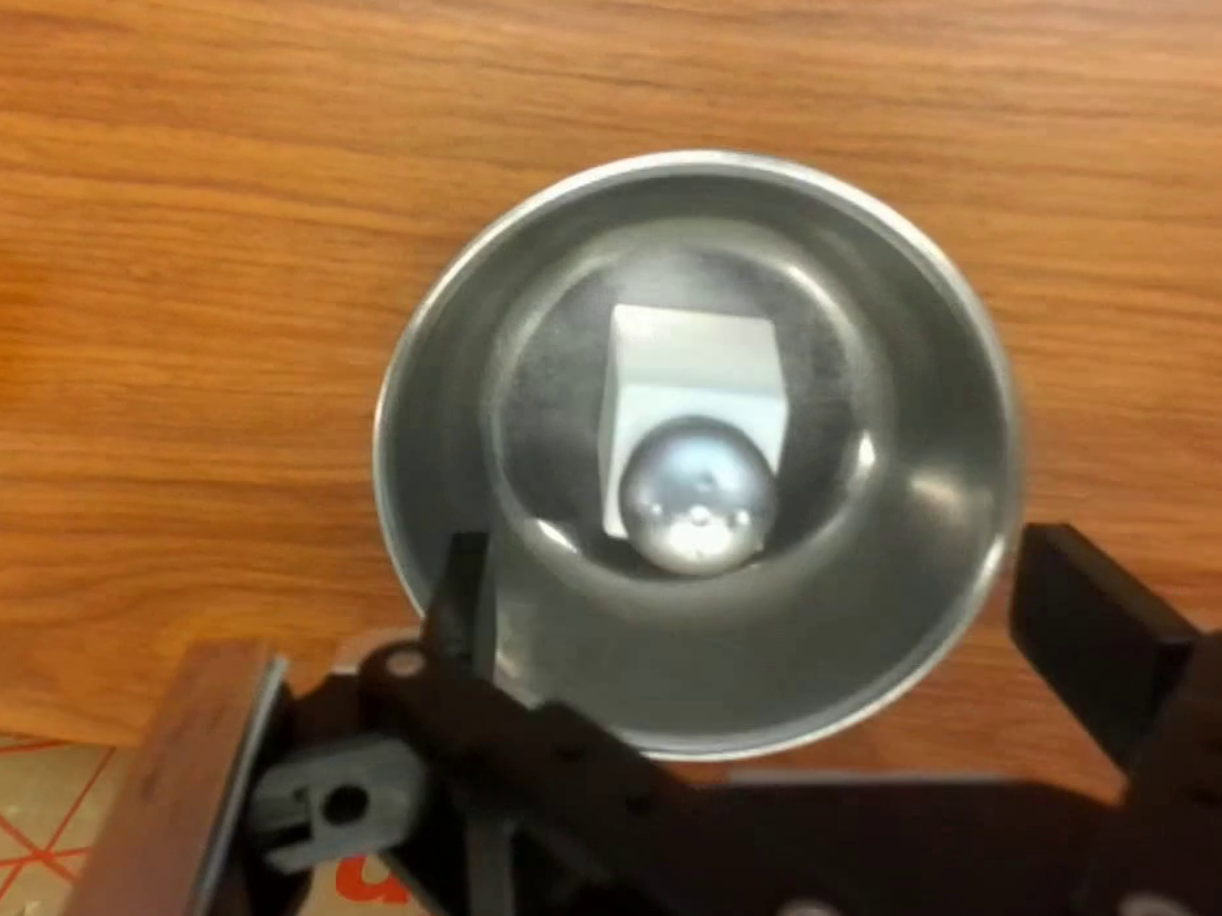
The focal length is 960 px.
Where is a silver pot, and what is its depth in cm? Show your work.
Location: (860, 629)
Edge pixels: (452, 262), (953, 645)
Apparent size = sqrt((953 - 452)^2 + (645 - 262)^2) = 631 px
Real size ≈ 12.3 cm
Depth = focal length * real size / apparent size = 960 * 12.3 / 631 = 18.7 cm
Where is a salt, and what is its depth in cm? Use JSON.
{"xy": [695, 352], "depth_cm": 19.5}
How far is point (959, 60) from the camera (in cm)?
19.4
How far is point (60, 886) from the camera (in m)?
0.274
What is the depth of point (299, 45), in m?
0.203
